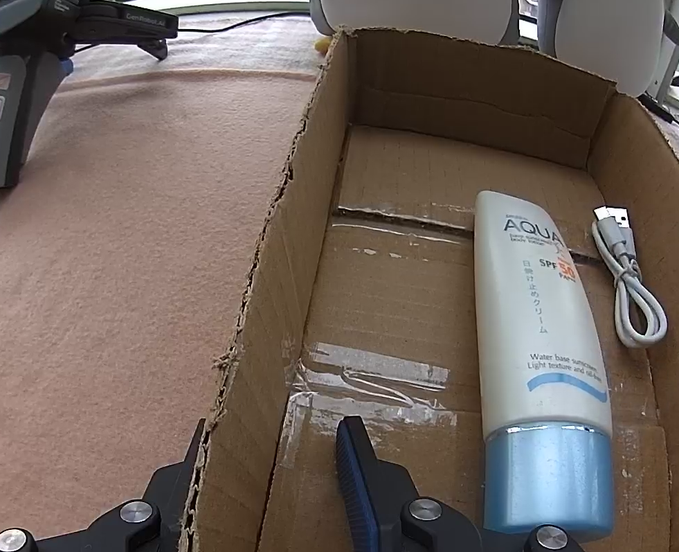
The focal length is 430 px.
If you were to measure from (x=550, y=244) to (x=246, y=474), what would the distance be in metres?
0.134

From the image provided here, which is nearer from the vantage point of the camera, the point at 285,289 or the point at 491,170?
the point at 285,289

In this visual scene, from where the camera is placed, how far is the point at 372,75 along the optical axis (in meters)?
0.215

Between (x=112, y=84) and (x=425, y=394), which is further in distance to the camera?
(x=112, y=84)

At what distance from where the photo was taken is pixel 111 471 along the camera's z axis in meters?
0.117

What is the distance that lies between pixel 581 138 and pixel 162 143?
0.251 meters

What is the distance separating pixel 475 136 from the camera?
0.232m

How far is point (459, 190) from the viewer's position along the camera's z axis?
20.5cm

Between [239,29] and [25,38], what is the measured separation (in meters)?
0.223

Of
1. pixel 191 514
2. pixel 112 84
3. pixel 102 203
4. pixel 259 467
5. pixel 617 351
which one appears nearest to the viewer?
pixel 191 514

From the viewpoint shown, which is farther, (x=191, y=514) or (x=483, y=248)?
(x=483, y=248)

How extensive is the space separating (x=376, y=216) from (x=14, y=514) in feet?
0.629

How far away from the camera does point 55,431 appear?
123mm

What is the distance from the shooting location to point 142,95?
0.273 m

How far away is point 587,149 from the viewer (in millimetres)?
222

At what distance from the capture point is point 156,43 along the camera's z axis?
29.5 cm

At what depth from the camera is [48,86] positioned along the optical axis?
0.232m

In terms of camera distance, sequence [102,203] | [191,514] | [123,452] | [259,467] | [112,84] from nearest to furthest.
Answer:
[191,514], [259,467], [123,452], [102,203], [112,84]

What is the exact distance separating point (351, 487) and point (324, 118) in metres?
0.129

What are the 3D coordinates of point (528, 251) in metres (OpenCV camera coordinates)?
(0.069, -0.010, 0.145)

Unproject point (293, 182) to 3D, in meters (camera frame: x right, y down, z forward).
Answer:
(-0.013, -0.027, 0.118)

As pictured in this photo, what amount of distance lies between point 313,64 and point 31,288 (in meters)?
0.257

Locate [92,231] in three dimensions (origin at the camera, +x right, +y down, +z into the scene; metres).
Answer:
(-0.121, -0.025, 0.185)
